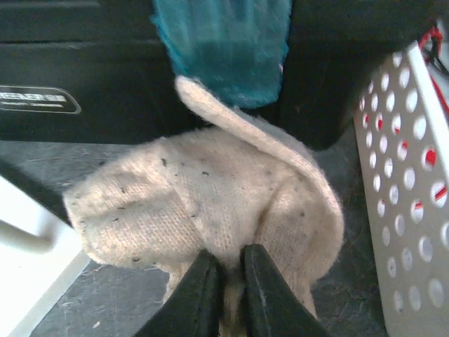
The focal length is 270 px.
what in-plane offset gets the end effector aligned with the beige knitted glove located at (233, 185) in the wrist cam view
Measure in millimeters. right 3 millimetres / up 18 millimetres
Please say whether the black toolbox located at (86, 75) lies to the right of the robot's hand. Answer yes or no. no
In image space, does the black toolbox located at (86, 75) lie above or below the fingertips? above
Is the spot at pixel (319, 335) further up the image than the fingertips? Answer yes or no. no
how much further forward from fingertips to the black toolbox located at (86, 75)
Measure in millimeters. 62 millimetres
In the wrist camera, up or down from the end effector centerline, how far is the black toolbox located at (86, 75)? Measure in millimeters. up 54 millimetres
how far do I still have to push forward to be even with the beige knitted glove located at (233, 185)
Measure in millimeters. 21 millimetres
